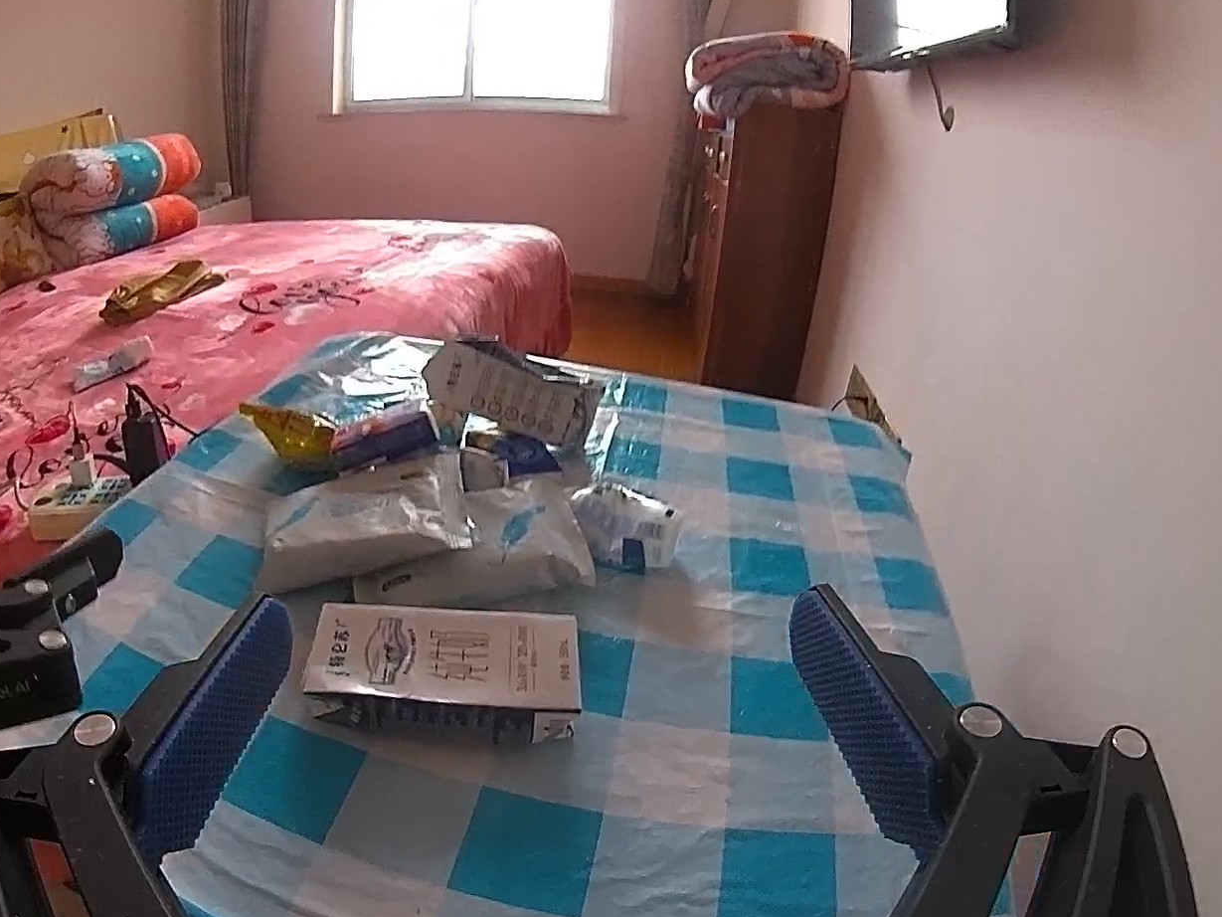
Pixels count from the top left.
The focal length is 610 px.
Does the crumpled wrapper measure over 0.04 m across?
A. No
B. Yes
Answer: B.
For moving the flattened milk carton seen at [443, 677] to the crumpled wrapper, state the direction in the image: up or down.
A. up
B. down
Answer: A.
